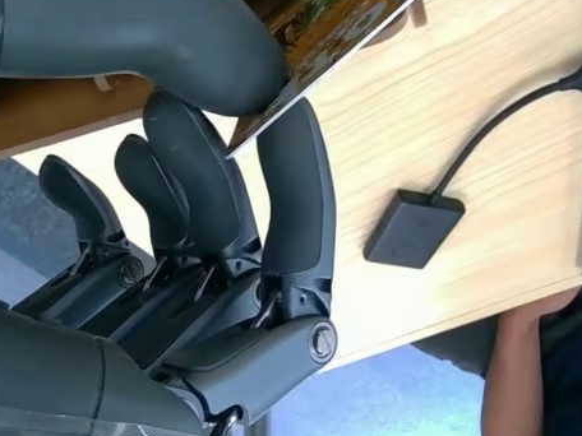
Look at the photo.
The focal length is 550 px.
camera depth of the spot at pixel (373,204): 43.8 cm
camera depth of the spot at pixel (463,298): 54.5 cm
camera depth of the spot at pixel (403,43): 34.3 cm
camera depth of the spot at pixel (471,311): 56.0 cm
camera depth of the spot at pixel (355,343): 58.4 cm
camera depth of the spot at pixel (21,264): 125.4 cm
